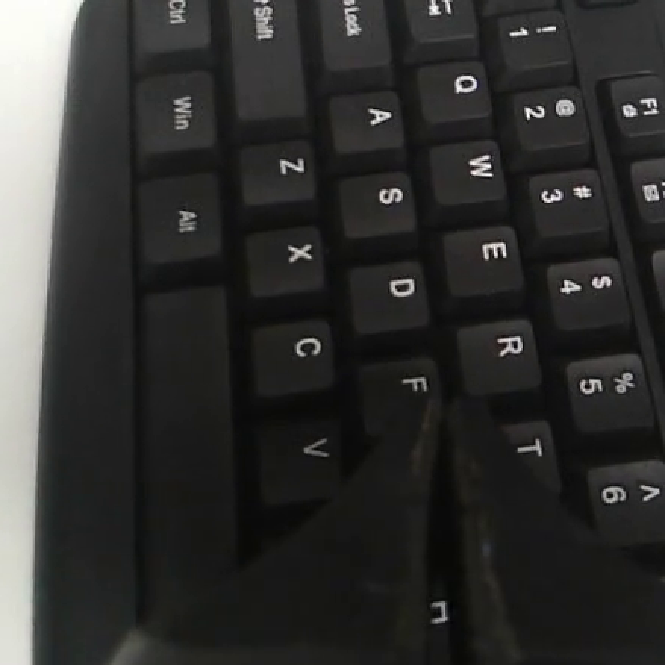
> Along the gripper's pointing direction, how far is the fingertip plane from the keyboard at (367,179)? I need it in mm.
49 millimeters
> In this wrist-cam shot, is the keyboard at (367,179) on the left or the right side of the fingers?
left
